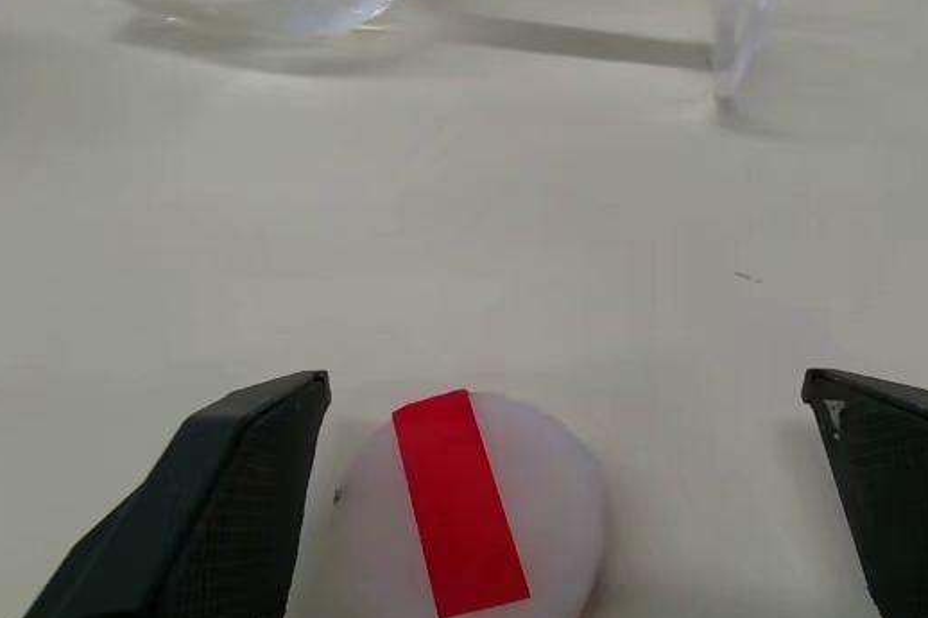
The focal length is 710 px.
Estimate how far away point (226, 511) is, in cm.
6.7
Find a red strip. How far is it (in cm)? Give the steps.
Position in the image: (463, 523)
Endpoints: (432, 399), (484, 607)
Apparent size = sqrt((484 - 432)^2 + (607 - 399)^2) = 214 px
Actual size: about 2.9 cm
Distance = focal length * actual size / apparent size = 710 * 2.9 / 214 = 9.6 cm
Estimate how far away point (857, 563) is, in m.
0.09
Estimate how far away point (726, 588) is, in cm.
9.2
